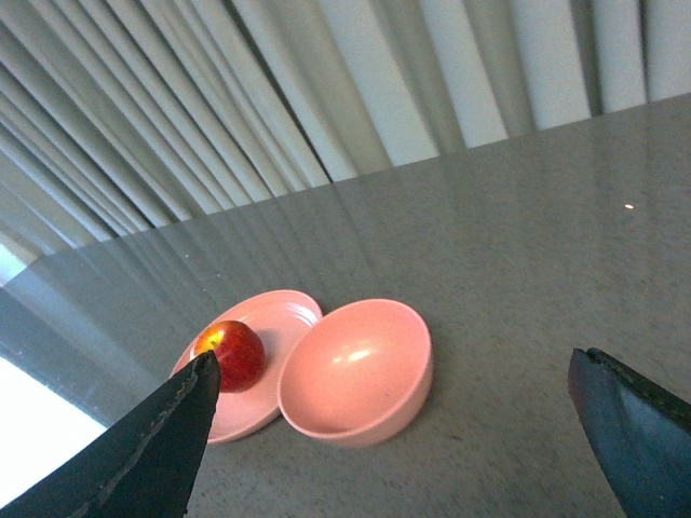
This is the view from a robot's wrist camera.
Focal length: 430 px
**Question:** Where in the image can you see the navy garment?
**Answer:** This photo doesn't show any navy garment.

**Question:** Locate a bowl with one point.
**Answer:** column 357, row 373

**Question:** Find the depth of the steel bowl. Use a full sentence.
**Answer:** I can't see the steel bowl here.

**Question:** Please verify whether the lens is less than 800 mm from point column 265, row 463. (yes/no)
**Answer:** yes

